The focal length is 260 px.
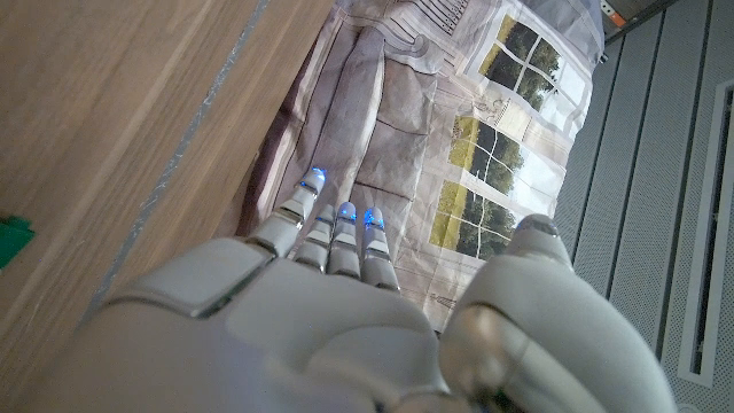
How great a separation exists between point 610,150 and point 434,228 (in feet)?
4.765

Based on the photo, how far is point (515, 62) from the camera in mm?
750

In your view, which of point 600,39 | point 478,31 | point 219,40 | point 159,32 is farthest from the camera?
point 600,39

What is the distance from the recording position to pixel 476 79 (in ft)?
2.432

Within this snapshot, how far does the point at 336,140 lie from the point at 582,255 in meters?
1.373

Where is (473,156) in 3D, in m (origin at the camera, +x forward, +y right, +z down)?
(0.651, 0.258, -0.138)

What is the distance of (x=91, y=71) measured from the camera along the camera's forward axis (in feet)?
0.542

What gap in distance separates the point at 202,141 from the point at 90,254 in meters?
0.157

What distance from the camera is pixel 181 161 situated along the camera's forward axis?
0.993 feet

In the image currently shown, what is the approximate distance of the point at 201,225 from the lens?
1.429ft

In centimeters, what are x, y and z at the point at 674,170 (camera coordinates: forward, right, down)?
(116.8, 138.0, -18.9)

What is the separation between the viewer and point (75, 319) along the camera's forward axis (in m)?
0.248

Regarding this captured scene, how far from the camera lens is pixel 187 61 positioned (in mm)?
241

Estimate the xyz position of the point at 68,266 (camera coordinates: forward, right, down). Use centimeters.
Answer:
(21.5, -25.3, 4.0)

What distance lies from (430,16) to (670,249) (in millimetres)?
1293

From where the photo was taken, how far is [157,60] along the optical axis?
209 mm

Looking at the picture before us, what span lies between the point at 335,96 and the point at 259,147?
221 mm

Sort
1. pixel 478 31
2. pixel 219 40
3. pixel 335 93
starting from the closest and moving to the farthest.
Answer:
1. pixel 219 40
2. pixel 335 93
3. pixel 478 31

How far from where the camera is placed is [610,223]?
4.131 feet

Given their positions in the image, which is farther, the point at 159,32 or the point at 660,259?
the point at 660,259

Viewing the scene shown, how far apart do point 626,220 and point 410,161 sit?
50.02 inches

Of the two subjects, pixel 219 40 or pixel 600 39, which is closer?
pixel 219 40

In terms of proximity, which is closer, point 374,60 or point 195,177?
point 195,177
